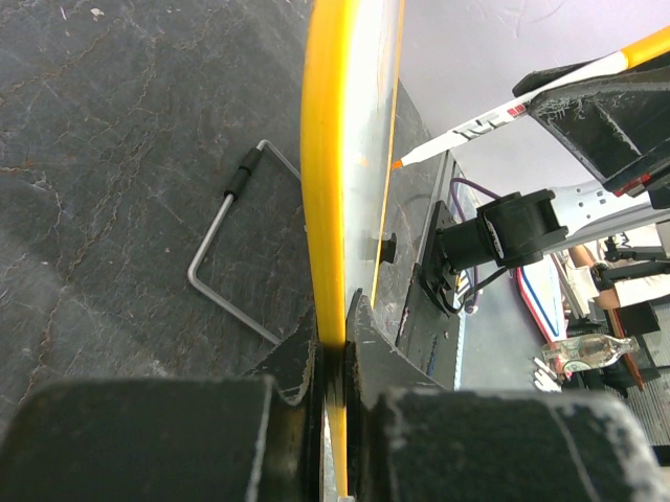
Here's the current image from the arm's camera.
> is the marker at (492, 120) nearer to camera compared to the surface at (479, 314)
Yep
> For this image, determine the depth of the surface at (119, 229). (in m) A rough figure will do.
About 0.22 m.
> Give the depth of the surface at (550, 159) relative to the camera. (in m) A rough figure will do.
Roughly 0.78 m.
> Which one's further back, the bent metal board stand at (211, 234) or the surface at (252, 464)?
The bent metal board stand at (211, 234), by depth.
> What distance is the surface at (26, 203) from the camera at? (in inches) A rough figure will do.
Maybe 7 in.
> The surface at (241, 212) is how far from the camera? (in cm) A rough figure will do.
29 cm.
